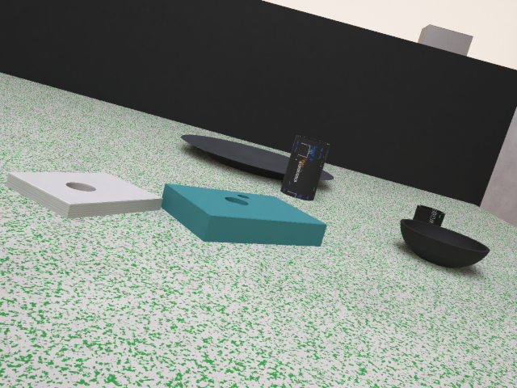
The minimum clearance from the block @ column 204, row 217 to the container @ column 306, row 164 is 0.136 m.
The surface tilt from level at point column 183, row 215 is 90 degrees.
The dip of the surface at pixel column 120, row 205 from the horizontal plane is 90 degrees.
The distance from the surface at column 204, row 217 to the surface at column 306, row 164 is 0.275 m.
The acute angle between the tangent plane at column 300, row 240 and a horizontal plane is 90 degrees.
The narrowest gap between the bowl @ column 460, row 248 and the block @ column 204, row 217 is 0.098 m.
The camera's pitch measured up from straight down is 79 degrees.
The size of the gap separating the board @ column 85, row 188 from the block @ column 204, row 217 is 0.005 m.
